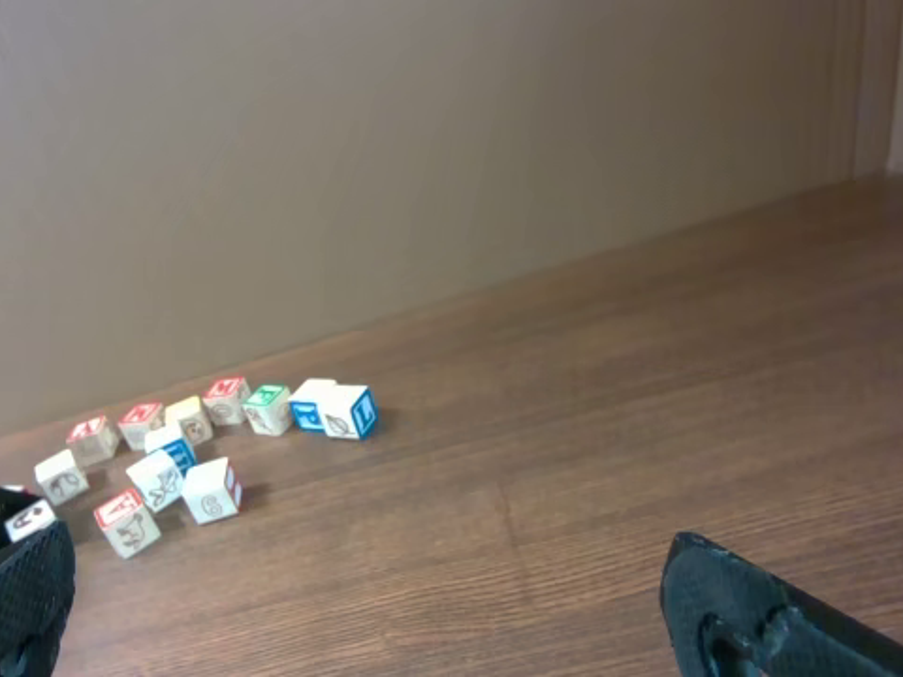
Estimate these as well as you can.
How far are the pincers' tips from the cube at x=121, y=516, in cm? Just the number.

36.3

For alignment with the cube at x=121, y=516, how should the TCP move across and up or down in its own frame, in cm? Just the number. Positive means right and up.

[-16.7, -20.7]

